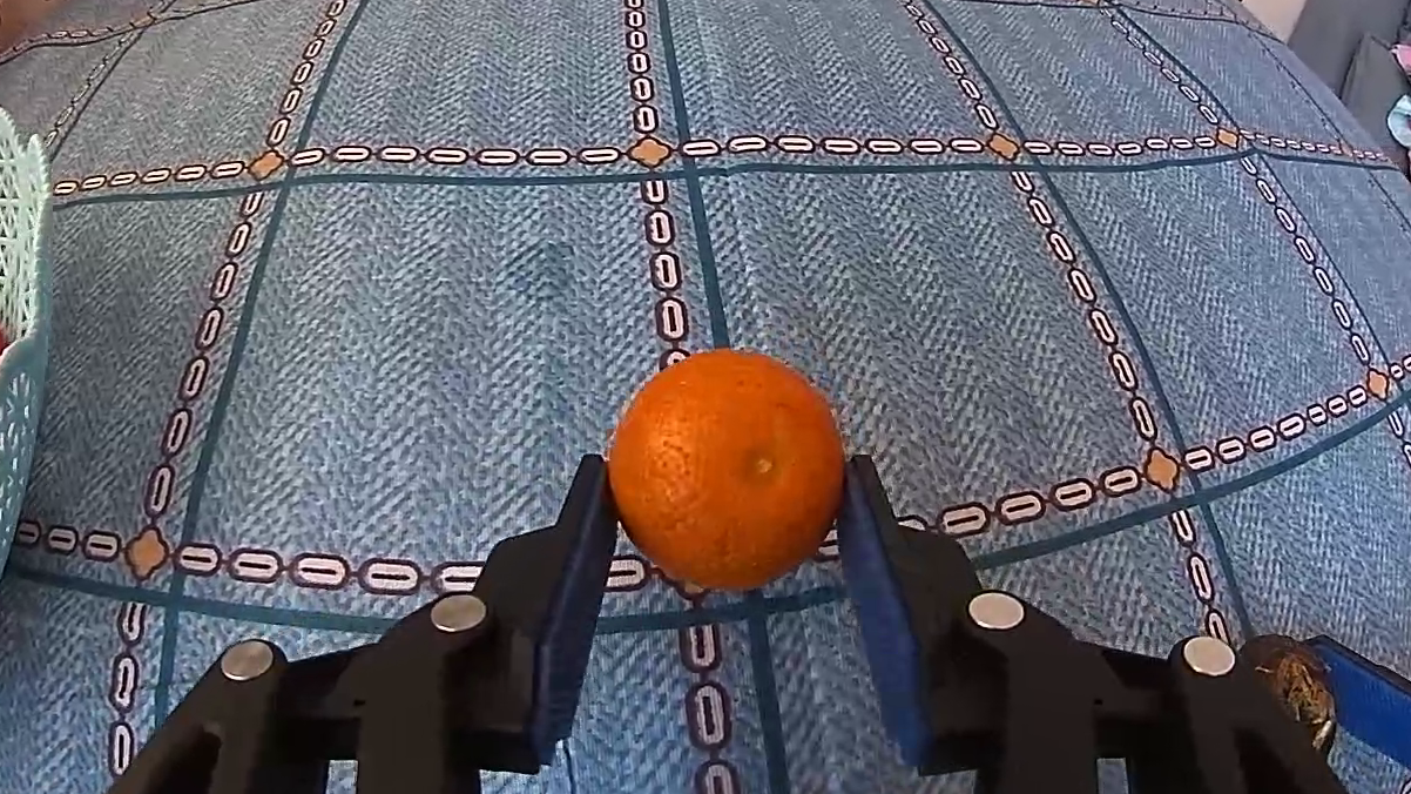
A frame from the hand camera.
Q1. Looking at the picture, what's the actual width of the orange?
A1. approximately 3.8 centimeters

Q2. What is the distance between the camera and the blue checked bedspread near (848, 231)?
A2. approximately 21.2 centimeters

